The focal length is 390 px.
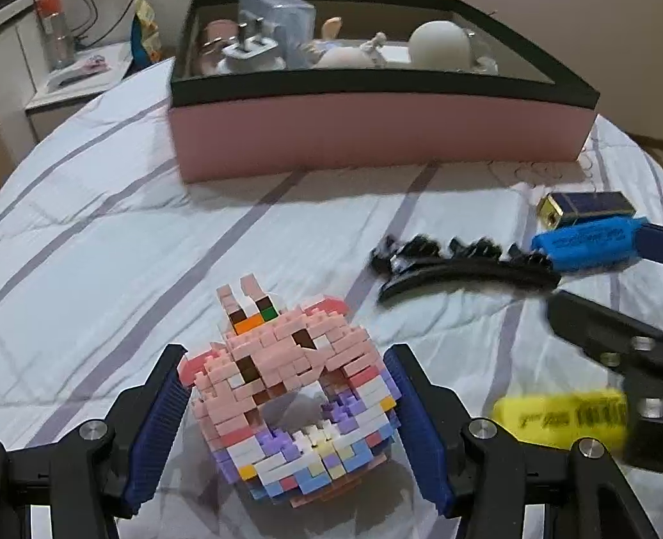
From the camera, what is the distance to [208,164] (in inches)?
7.46

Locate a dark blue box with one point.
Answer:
(588, 206)

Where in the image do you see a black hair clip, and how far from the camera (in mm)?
(459, 264), 162 mm

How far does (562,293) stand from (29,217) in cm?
25.1

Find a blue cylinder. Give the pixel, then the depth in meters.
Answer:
(583, 245), 0.178 meters

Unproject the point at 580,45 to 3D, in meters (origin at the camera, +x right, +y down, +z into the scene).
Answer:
(1.231, -1.027, 1.378)

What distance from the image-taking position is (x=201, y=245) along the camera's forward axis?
0.17 meters

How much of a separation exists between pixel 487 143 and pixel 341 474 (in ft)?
0.68

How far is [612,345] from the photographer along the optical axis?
102 millimetres

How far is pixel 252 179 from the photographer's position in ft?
0.65

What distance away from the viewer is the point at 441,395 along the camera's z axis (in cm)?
9.3

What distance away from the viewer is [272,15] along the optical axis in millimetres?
234

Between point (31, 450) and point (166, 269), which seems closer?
point (31, 450)

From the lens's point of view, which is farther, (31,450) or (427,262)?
(427,262)

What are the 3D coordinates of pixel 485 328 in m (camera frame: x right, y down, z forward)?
(0.064, 0.025, 0.153)

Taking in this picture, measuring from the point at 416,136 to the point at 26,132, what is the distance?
43.32 inches

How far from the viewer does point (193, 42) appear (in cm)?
23.3

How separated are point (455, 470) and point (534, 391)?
0.09 m

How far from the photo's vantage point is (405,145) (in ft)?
0.69
